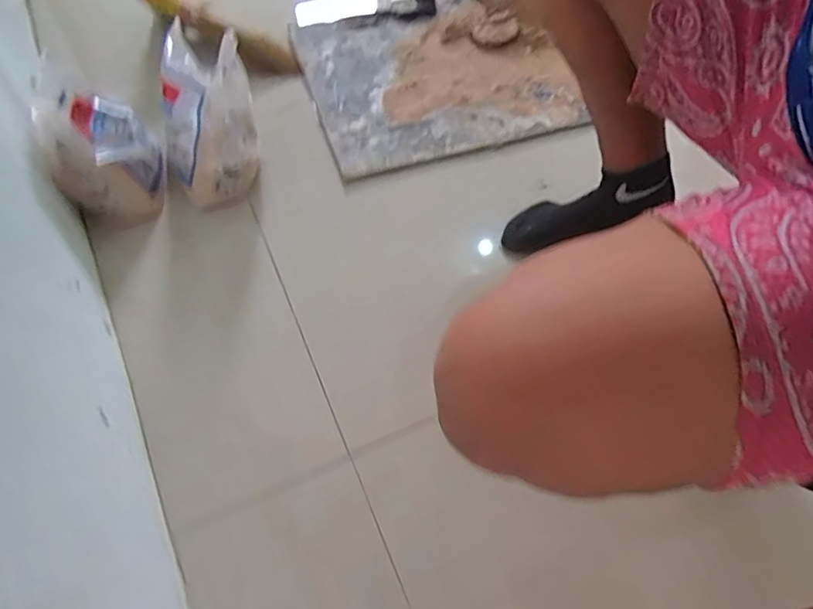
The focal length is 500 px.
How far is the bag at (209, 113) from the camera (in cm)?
71.7
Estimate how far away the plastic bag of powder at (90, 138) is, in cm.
69.1
